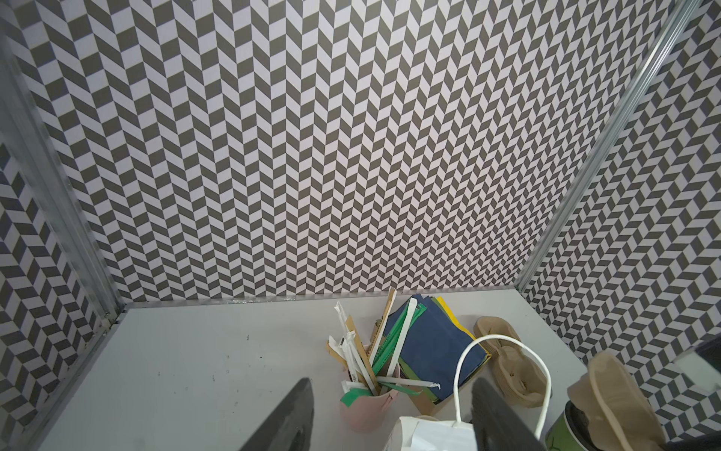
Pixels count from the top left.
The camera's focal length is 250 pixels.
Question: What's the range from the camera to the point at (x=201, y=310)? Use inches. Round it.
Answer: about 23 inches

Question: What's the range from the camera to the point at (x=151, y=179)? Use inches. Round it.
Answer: about 18 inches

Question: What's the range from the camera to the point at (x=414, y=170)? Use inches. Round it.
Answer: about 24 inches

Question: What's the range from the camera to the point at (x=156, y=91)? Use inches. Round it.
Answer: about 16 inches

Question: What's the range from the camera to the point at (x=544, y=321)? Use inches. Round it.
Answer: about 33 inches

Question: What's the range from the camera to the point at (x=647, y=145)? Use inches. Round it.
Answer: about 25 inches

